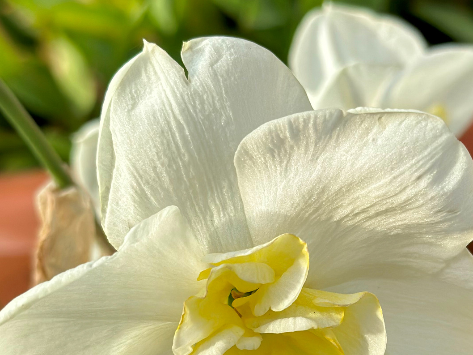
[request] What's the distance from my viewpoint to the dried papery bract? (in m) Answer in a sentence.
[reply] I'd say 0.218 meters.
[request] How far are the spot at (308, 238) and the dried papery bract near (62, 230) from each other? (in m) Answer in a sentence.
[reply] That's roughly 0.048 meters.
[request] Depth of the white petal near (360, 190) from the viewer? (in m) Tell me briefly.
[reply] Roughly 0.193 meters from the viewpoint.
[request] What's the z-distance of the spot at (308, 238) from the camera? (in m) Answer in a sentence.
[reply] It's roughly 0.201 meters from the lens.
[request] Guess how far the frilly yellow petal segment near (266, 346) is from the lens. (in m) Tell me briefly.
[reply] About 0.208 meters.
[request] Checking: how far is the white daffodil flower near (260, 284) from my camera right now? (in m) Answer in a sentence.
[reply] I'd say 0.200 meters.
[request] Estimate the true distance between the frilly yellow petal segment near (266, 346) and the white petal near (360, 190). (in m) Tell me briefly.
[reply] roughly 0.034 meters
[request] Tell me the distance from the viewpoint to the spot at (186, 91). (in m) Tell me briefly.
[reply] Maybe 0.194 meters.
